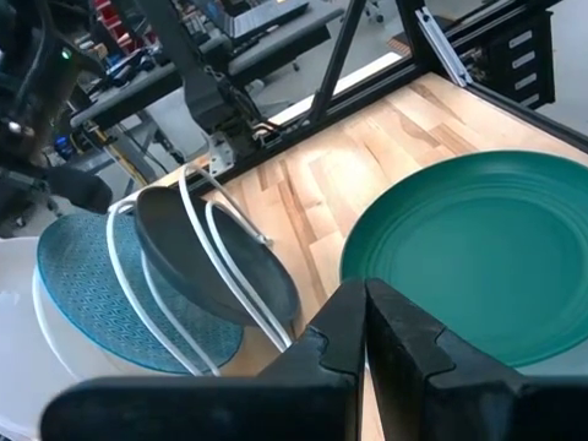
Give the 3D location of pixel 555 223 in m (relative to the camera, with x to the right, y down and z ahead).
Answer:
(0.243, 0.003, 0.346)

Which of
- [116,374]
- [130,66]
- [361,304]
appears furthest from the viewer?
[130,66]

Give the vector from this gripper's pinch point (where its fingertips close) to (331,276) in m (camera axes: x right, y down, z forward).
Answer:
(0.024, 0.043, 0.341)

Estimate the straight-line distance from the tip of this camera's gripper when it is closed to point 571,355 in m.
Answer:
0.255

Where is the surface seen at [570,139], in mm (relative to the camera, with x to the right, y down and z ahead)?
(314, -93, 423)

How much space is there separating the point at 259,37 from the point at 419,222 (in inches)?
38.29

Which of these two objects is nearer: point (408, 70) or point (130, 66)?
point (408, 70)

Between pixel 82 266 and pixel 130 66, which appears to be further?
pixel 130 66

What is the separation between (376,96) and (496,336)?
1.709 feet

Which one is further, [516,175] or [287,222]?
[287,222]

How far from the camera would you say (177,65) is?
64.6 cm

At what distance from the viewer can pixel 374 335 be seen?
0.085 metres

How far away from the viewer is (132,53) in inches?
44.68

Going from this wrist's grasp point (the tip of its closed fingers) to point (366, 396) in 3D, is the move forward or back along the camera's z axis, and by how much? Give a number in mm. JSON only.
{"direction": "forward", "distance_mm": 220}

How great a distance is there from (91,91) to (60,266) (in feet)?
3.269

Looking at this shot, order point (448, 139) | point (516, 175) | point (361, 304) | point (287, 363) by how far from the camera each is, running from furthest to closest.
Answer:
point (448, 139) → point (516, 175) → point (361, 304) → point (287, 363)

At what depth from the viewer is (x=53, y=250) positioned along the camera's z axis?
0.361 metres

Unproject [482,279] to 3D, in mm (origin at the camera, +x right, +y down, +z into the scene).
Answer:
(172, 54, 347)

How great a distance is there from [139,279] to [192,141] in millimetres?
2974

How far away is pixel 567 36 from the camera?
2078 millimetres

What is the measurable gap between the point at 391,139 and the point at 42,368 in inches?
19.99

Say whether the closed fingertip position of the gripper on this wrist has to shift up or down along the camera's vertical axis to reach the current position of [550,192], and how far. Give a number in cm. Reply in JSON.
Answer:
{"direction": "up", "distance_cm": 4.7}

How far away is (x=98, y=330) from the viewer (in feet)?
1.066

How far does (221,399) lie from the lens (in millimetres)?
35

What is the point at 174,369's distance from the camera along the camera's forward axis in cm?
32.9

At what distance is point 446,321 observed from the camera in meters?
0.335

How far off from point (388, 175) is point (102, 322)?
0.381 metres
